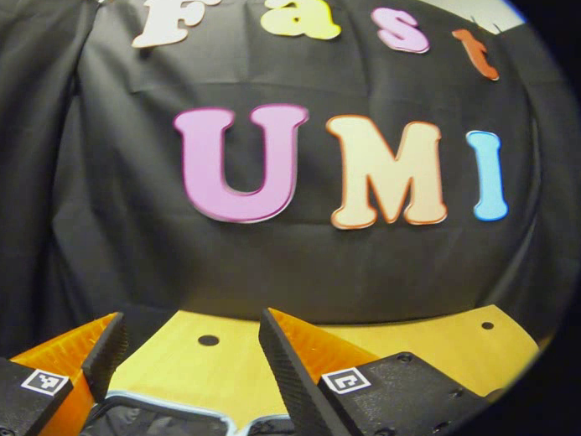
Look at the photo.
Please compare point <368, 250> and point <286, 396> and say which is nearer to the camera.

point <286, 396>

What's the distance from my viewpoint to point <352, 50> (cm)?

59

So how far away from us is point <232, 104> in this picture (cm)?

61

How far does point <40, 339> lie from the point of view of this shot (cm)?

46

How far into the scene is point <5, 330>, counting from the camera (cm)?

32

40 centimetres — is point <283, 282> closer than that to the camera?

No.

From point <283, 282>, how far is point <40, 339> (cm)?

76

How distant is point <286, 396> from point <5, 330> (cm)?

76

